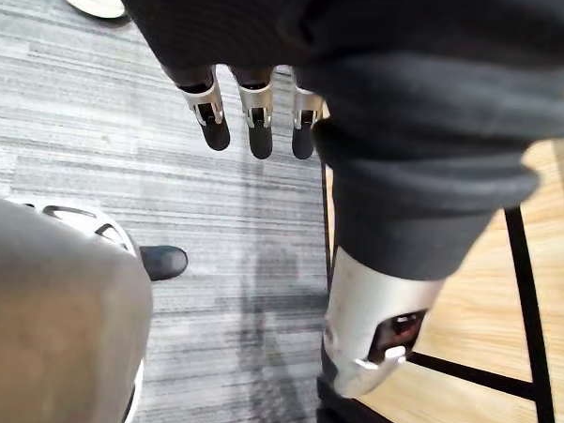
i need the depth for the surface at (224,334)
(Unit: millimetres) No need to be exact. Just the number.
574
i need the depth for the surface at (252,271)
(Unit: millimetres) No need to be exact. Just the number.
616
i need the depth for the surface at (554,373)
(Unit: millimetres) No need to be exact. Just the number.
246
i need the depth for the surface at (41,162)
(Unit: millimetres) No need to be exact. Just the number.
537
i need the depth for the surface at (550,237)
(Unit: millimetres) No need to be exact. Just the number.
263
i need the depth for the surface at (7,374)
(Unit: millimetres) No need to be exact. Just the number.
126
